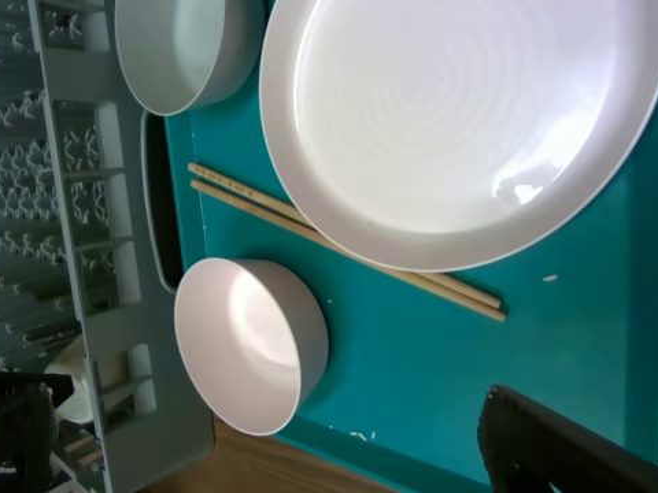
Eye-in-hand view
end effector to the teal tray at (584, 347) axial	87 millimeters
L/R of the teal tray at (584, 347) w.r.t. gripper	right
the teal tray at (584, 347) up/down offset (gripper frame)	50 millimeters down
